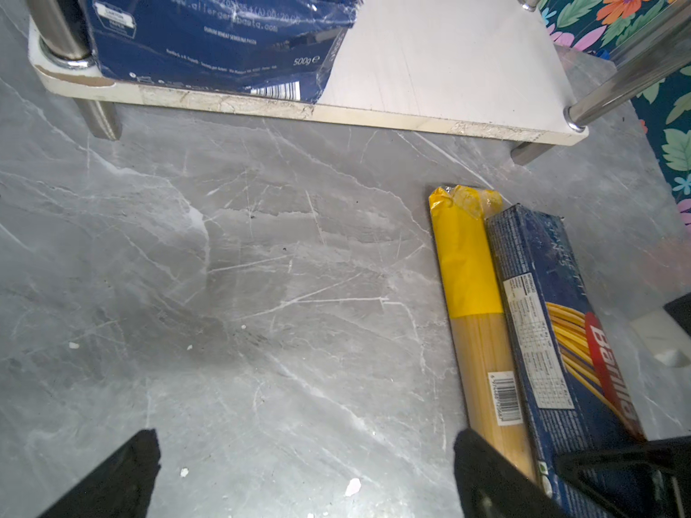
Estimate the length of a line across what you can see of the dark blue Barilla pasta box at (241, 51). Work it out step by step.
True span ≈ 13.7 cm
Edge pixels: (94, 51), (337, 51)
Apparent span = 337 − 94 = 243 px
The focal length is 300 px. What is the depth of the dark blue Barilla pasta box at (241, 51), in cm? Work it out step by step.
Depth = focal length × true span / apparent span = 300 × 13.7 / 243 = 16.9 cm
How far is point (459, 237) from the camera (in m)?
0.288
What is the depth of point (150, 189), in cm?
23.8
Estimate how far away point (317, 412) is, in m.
0.231
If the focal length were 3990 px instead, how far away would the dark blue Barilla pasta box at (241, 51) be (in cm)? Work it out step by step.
Depth = focal length × true span / apparent span = 3990 × 13.7 / 243 = 225.0 cm
